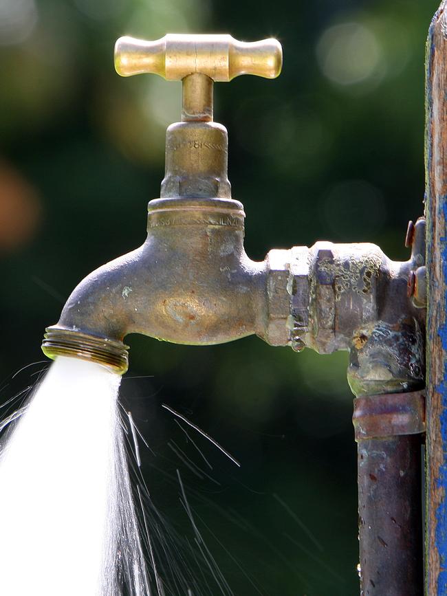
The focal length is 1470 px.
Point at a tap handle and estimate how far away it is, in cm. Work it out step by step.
Position in the image: (197, 56)
Edge pixels: (115, 55), (281, 58)
Apparent size = sqrt((281 - 115)^2 + (58 - 55)^2) = 166 px
Physical size: about 5.3 cm
Distance = focal length * physical size / apparent size = 1470 * 5.3 / 166 = 46.9 cm
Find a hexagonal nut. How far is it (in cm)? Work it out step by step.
Position in the image: (323, 297)
Edge pixels: (322, 242), (323, 353)
Apparent size = sqrt((323 - 322)^2 + (353 - 242)^2) = 111 px
Physical size: about 3.4 cm
Distance = focal length * physical size / apparent size = 1470 * 3.4 / 111 = 45.0 cm
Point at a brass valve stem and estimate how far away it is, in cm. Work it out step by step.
Position in the image: (197, 98)
Edge pixels: (196, 121), (198, 72)
Apparent size = sqrt((198 - 196)^2 + (121 - 72)^2) = 49 px
Physical size: about 1.6 cm
Distance = focal length * physical size / apparent size = 1470 * 1.6 / 49 = 48.0 cm
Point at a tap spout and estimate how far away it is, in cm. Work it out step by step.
Position in the image: (168, 286)
Edge pixels: (42, 348), (243, 249)
Apparent size = sqrt((243 - 42)^2 + (348 - 249)^2) = 224 px
Physical size: about 7.1 cm
Distance = focal length * physical size / apparent size = 1470 * 7.1 / 224 = 46.6 cm
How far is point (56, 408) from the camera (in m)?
0.481
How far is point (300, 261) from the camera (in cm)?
45.2
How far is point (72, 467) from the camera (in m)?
0.490
